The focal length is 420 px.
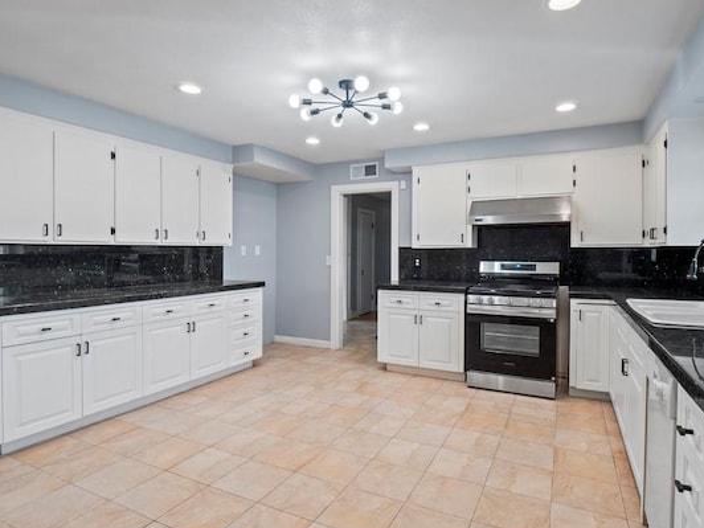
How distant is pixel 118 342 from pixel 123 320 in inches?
6.3

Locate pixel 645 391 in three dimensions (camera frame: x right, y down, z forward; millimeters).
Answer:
(1360, 589, 1934)

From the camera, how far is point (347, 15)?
82.0 inches

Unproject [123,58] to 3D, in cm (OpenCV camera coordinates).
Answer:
(-139, -125, 260)

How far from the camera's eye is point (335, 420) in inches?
125

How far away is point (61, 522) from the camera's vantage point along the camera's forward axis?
2.00 meters

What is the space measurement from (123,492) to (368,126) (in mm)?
3268

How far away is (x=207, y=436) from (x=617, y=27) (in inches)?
136

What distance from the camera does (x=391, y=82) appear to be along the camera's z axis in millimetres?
2922

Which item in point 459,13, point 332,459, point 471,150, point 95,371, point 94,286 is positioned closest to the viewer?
point 459,13

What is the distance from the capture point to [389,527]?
195 centimetres

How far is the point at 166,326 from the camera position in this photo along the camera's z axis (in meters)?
3.57

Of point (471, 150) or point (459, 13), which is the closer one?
point (459, 13)

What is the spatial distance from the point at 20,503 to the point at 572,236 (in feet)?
14.4

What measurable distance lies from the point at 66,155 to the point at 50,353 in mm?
1457

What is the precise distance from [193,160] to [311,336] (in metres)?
2.64

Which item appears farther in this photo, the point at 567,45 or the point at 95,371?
the point at 95,371

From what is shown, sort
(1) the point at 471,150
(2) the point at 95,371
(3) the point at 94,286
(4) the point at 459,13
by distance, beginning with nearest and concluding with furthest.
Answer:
(4) the point at 459,13, (2) the point at 95,371, (3) the point at 94,286, (1) the point at 471,150

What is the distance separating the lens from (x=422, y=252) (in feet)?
16.0

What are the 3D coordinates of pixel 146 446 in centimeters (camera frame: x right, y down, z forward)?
(-133, 119, 276)

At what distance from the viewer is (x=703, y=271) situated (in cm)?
294

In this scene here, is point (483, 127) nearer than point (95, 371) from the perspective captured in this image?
No

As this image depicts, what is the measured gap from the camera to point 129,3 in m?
2.02
